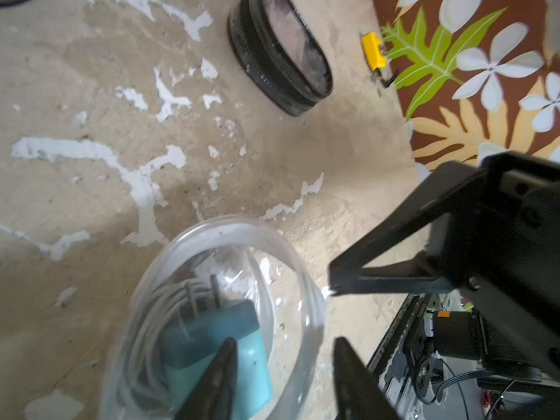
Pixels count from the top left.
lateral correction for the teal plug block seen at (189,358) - Left.
